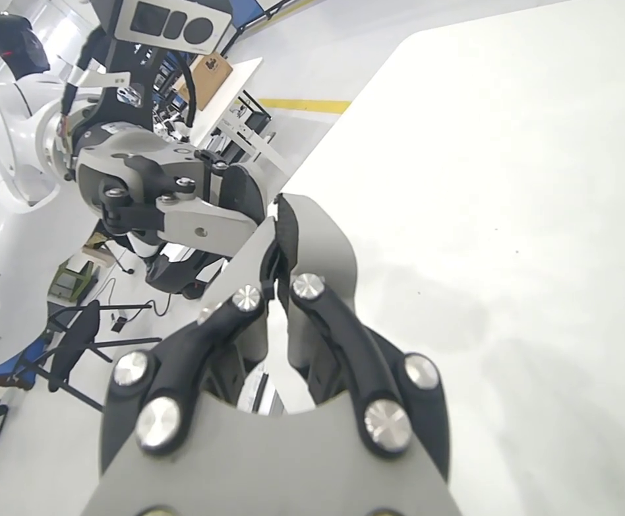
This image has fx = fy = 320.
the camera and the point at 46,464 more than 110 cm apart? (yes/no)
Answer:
Yes
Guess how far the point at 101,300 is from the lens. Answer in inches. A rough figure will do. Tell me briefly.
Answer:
The camera sees the point at 101,300 at a depth of 132 in.
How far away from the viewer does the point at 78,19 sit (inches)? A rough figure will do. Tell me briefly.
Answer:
Relative to the camera, the point at 78,19 sits at a depth of 145 in.
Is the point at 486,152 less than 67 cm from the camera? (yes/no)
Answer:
Yes
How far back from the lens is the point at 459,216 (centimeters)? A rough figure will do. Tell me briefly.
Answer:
Relative to the camera, the point at 459,216 sits at a depth of 33 cm.
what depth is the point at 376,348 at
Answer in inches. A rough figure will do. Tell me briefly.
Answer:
The point at 376,348 is at a depth of 3 in.
